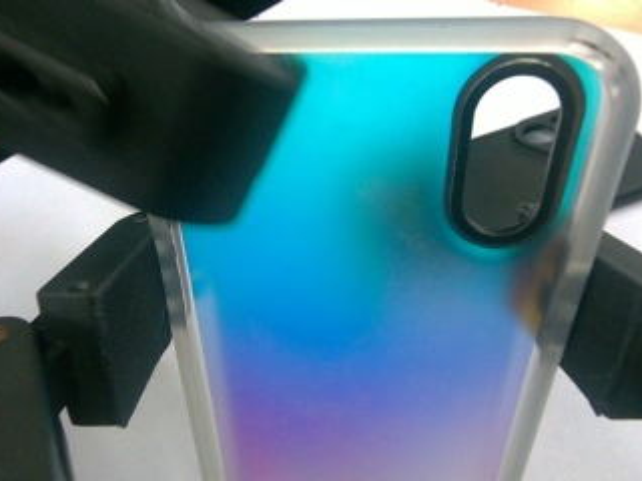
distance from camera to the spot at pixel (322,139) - 6.6 centimetres
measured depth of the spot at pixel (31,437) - 4.9 centimetres
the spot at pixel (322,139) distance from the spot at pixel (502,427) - 7.4 centimetres
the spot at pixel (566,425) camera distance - 17.5 centimetres
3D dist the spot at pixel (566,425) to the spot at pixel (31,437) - 18.9 centimetres
